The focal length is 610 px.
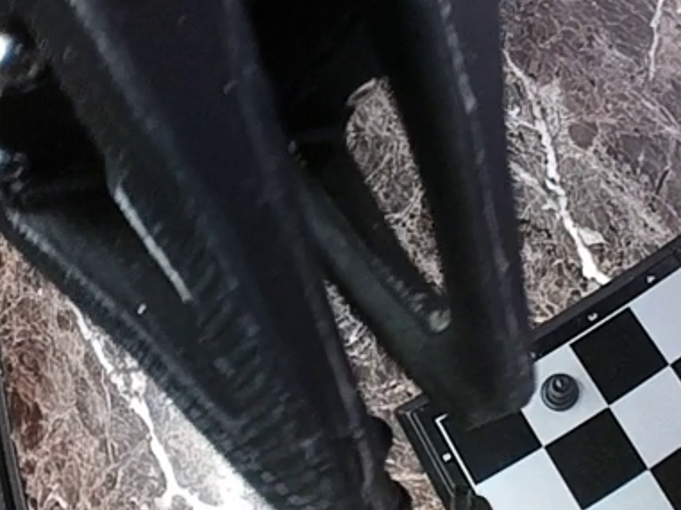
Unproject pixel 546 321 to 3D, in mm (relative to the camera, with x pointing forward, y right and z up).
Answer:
(267, 93, -31)

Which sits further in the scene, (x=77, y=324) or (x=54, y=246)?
(x=77, y=324)

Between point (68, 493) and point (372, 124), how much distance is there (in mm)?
267

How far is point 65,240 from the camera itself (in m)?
0.072

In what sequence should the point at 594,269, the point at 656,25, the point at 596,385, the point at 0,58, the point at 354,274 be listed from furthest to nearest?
the point at 656,25 > the point at 594,269 > the point at 596,385 > the point at 354,274 > the point at 0,58

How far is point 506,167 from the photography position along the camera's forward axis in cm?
7.5

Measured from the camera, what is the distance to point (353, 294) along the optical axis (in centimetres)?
9.4

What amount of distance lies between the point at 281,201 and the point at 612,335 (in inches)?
8.83

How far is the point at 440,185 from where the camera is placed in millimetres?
75

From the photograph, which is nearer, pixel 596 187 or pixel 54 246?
pixel 54 246

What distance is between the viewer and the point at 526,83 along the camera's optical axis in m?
0.321

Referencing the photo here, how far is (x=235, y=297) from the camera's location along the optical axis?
0.053m

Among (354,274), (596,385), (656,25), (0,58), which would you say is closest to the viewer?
(0,58)

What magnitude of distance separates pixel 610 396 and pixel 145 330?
0.215 meters

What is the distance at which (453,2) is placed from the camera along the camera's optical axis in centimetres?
7.2

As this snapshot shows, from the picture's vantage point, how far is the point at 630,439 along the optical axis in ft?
0.722

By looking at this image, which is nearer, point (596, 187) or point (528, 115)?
point (596, 187)

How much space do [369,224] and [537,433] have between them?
0.172 metres

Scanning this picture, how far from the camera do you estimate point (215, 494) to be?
27.8 cm

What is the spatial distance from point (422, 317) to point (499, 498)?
0.175 metres

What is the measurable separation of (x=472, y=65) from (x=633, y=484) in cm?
20.7

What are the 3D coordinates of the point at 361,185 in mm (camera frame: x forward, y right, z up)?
(106, 4, 12)

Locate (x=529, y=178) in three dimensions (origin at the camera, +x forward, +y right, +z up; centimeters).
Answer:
(29.7, 9.5, 3.8)
